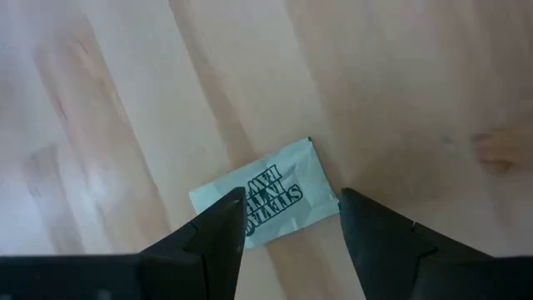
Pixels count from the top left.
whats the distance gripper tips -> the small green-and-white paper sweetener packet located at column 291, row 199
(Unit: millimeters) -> 1 millimeter
